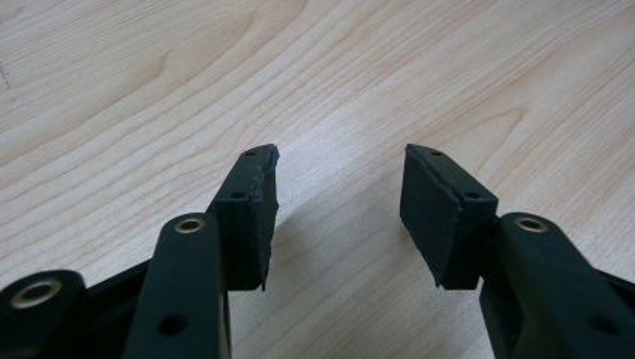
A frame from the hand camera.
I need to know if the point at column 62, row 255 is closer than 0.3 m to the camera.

Yes.

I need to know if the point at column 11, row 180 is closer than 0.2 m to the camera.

Yes.

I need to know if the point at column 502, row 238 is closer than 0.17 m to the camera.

Yes.

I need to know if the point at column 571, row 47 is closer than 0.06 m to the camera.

No.

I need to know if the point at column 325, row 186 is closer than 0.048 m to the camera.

No.

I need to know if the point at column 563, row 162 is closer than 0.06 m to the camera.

No.

